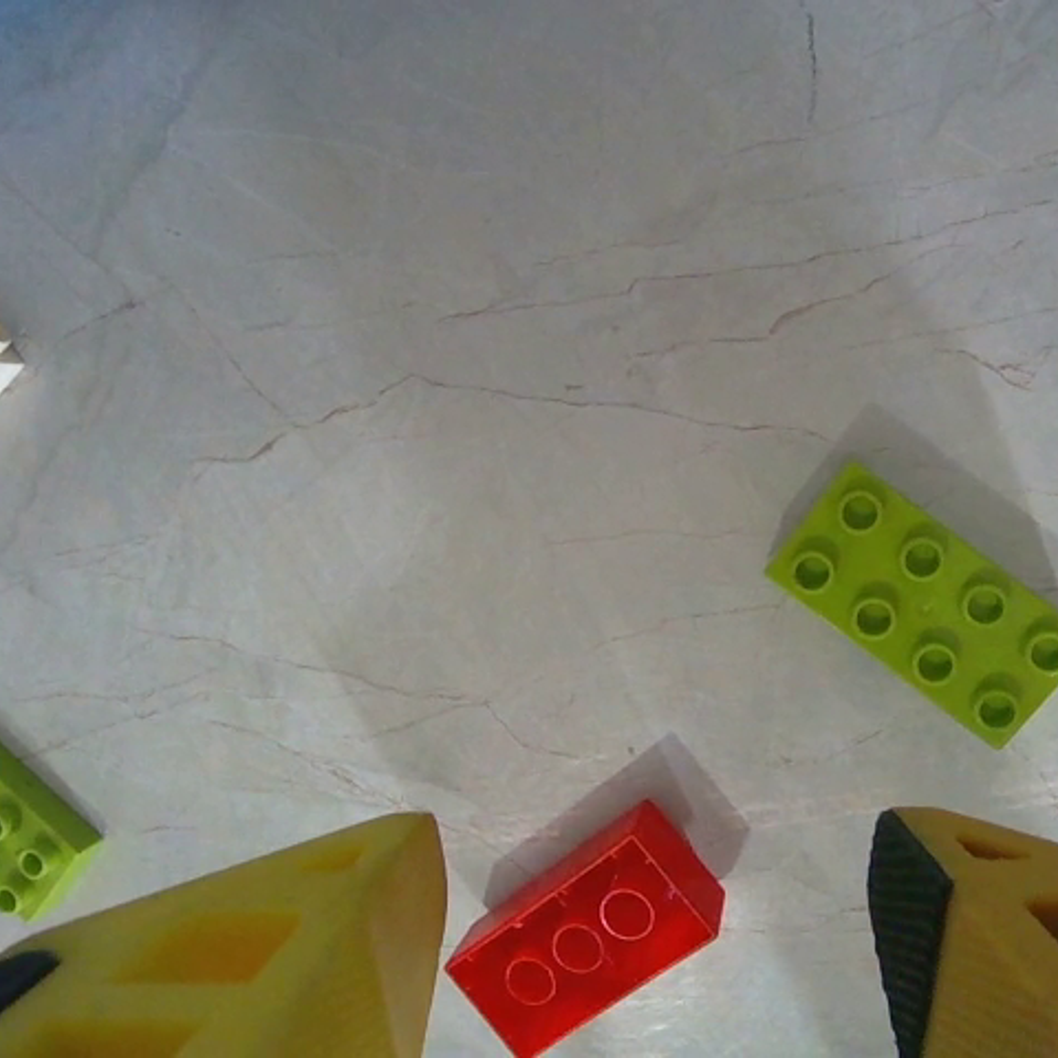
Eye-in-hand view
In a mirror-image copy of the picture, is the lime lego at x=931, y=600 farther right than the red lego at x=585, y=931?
no
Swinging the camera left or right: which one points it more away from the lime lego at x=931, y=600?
left
